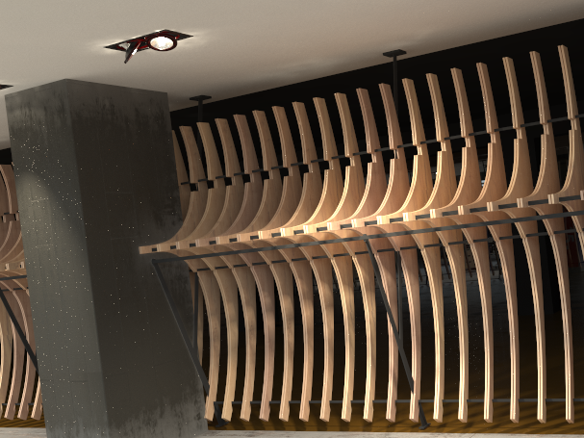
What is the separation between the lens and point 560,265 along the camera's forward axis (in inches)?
221

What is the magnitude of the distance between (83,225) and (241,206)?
1.46m

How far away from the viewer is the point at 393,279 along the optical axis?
639 centimetres

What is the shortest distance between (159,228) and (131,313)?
750 mm

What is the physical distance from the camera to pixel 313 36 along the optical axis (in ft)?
18.5

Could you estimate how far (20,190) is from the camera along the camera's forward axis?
6.34 meters

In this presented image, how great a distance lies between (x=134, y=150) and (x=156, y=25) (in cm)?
178

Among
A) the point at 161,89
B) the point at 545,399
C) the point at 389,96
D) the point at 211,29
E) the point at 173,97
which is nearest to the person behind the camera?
the point at 211,29

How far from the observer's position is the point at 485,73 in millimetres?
5841

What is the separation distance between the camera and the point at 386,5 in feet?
16.7

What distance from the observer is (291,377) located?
22.0ft

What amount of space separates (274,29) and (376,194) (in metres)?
1.55

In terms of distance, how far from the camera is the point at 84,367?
609cm

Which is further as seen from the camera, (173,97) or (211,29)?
(173,97)

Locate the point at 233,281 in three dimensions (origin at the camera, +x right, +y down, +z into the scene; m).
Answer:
(-0.49, 0.52, 7.14)

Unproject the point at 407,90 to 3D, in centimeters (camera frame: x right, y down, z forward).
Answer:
(82, -91, 609)

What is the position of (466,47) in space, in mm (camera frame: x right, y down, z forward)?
(1468, -1441, 7221)

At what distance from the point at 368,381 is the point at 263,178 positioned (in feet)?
27.7

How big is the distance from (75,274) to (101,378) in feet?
2.49

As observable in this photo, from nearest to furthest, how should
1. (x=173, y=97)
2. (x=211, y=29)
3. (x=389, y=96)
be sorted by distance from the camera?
(x=211, y=29) → (x=389, y=96) → (x=173, y=97)

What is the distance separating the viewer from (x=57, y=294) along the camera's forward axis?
619cm

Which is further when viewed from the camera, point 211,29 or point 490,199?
point 490,199

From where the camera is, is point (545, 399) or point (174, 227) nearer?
point (545, 399)
